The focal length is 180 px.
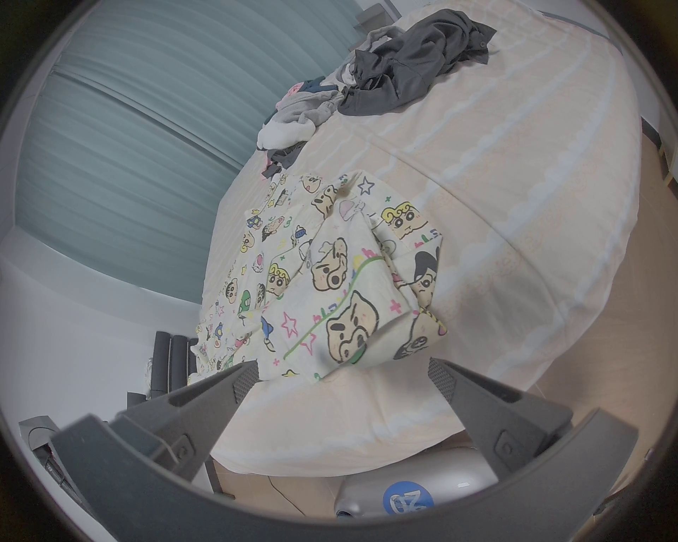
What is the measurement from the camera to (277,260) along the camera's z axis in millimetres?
251

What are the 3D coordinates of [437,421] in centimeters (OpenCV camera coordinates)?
(7.5, 11.4, 10.4)

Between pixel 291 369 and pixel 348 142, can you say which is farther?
pixel 348 142

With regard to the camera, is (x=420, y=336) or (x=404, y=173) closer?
(x=420, y=336)

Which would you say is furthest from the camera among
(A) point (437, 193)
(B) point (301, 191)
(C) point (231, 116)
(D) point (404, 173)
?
(C) point (231, 116)

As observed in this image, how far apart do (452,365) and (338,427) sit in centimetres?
12.6

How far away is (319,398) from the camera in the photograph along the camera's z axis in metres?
0.15

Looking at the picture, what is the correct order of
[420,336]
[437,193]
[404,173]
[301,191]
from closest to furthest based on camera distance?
1. [420,336]
2. [437,193]
3. [404,173]
4. [301,191]

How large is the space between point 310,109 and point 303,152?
0.488 ft

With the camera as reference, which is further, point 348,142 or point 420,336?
point 348,142

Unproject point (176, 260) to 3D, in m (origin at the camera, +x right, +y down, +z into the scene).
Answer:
(-1.633, -0.100, 1.460)

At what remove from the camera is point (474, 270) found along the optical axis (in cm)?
11.6

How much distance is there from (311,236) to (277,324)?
0.397ft

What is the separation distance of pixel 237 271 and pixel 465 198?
41.9 cm

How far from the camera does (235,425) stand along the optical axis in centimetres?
21.4

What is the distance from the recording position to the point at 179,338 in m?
1.41

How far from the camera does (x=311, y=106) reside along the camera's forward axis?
394 millimetres

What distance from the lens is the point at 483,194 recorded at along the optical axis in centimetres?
12.3

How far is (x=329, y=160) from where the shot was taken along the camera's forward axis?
0.30 metres

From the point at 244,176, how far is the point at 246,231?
0.70m

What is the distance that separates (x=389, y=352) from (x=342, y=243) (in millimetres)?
89

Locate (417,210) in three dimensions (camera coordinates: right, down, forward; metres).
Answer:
(0.074, -0.056, 0.159)

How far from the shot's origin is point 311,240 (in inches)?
9.38
